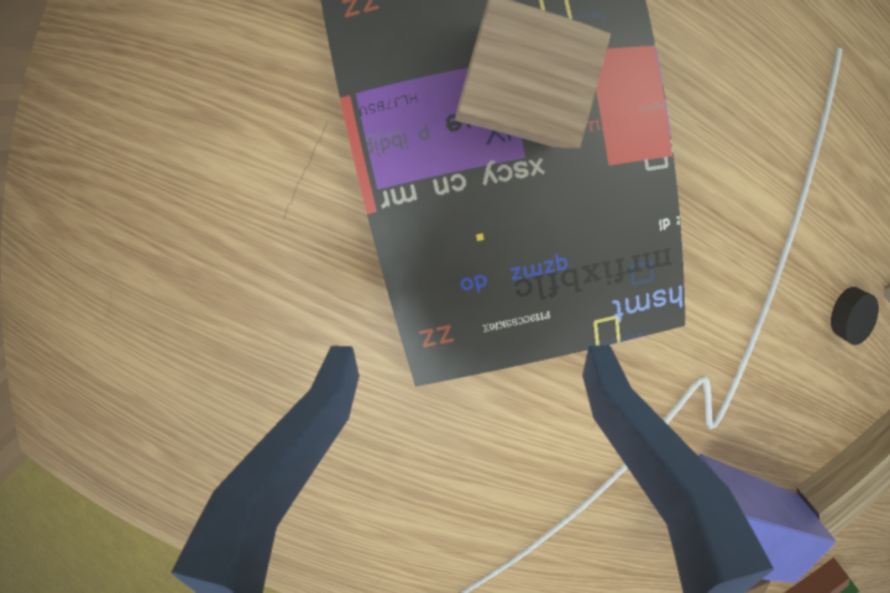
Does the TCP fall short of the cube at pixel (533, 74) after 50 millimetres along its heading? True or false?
False

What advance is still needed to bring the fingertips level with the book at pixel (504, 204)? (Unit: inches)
About 1.9 inches

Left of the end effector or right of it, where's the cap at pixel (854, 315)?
Right

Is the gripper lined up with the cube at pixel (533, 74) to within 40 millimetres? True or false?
False

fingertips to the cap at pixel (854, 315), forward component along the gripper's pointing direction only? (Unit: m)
About 0.041 metres

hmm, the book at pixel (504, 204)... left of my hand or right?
Right

